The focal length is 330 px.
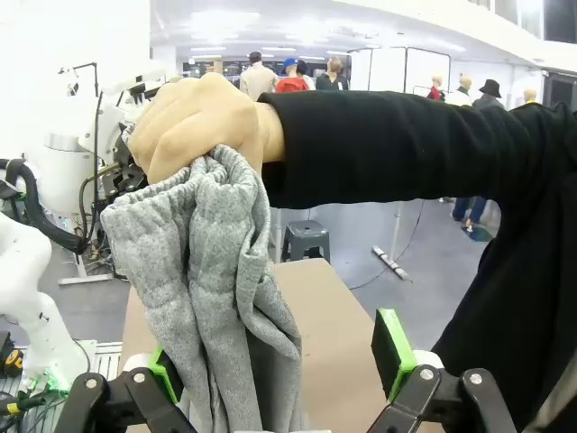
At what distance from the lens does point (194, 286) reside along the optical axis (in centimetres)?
11.5

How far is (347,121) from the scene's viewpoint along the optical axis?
0.262m

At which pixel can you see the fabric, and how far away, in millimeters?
(199, 271), 113 millimeters

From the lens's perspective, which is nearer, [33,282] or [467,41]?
[33,282]

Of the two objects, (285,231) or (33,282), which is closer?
(33,282)

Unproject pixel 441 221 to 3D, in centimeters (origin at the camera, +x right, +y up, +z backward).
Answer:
(166.7, 6.1, -331.5)

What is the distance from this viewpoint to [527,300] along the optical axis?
1.216ft

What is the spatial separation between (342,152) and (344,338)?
0.543m

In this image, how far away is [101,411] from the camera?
78 mm

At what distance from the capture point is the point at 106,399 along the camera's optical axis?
3.25 inches

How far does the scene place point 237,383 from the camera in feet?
0.404

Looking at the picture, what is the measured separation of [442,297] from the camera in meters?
2.140

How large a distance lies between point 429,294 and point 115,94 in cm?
231.4

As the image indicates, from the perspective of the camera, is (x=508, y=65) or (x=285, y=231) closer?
(x=285, y=231)

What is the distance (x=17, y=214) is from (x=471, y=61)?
22.973 ft

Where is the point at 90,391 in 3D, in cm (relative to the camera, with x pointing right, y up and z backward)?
(-6.2, -5.1, -8.0)

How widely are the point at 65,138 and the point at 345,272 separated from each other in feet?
7.433

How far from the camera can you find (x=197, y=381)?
0.118 m
